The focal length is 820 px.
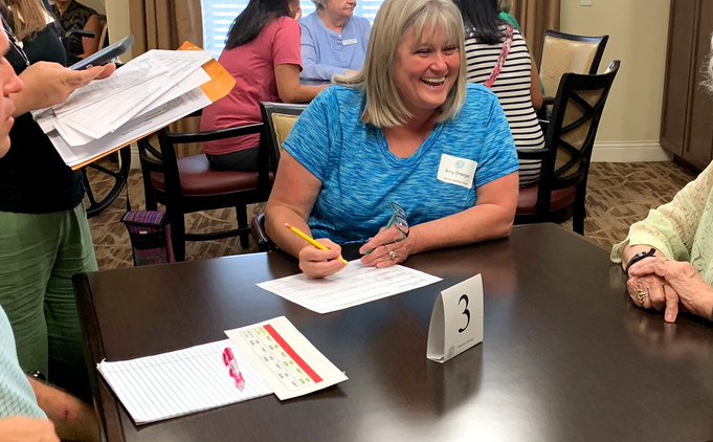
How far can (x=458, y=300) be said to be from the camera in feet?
4.41

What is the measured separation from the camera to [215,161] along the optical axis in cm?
347

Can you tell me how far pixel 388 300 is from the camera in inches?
63.7

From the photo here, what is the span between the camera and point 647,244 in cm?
170

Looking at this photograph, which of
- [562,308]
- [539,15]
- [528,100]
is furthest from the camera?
[539,15]

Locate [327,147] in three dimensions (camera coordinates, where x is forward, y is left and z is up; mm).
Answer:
(2044, 71, 183)

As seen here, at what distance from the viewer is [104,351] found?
1443 millimetres

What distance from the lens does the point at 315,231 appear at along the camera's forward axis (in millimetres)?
2097

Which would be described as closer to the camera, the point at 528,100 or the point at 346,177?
the point at 346,177

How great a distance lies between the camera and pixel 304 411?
4.04 ft

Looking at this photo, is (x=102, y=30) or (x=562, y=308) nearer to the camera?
(x=562, y=308)

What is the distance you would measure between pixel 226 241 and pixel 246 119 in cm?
95

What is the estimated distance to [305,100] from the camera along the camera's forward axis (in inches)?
147

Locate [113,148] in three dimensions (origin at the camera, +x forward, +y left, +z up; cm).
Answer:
(181, 51, 16)

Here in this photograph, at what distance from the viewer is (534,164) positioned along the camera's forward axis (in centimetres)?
318

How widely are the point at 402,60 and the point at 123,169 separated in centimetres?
353

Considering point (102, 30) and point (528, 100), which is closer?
point (528, 100)

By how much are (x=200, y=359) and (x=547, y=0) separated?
4.64 m

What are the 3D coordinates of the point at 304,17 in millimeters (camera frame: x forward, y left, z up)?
(5145, 325, 1277)

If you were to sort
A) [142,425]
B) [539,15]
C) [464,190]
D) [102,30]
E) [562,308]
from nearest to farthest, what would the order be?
[142,425] < [562,308] < [464,190] < [539,15] < [102,30]

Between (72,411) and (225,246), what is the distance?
288 cm

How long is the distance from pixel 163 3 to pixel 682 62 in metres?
3.42

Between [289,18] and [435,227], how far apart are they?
2196mm
